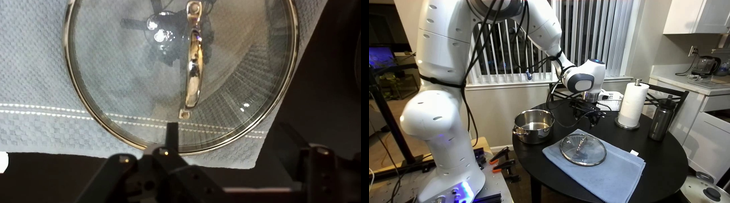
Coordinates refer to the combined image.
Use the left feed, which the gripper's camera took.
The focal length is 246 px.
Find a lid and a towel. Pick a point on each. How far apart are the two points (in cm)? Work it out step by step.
Lid: pixel (128, 69), depth: about 27.2 cm
Towel: pixel (18, 69), depth: about 25.8 cm
Offset across the image: about 11.3 cm
Depth offset = 27.2 - 25.8 = 1.4 cm
Total distance = sqrt(offset across the image^2 + depth offset^2) = sqrt(11.3^2 + 1.4^2) = 11.4 cm
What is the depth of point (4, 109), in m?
0.28
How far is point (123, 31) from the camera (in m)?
0.25
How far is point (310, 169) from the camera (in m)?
0.10
